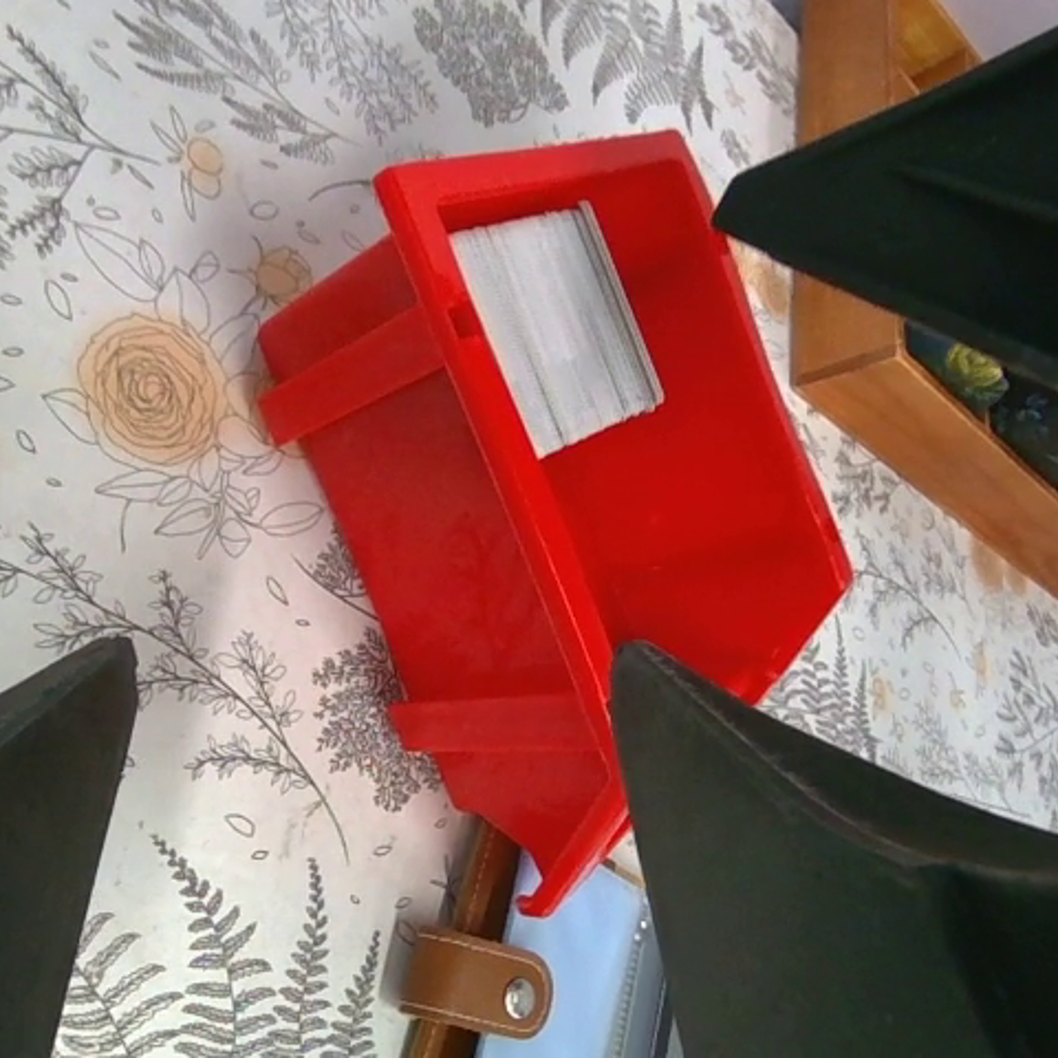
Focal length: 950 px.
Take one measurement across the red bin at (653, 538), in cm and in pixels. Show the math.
True span: about 12.8 cm
Opposite edges: (366, 584), (784, 407)
Span in pixels = sqrt((784 - 366)^2 + (584 - 407)^2) = 454 px
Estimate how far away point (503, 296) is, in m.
0.21
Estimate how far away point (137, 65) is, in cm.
25.2
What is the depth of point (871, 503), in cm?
45.9
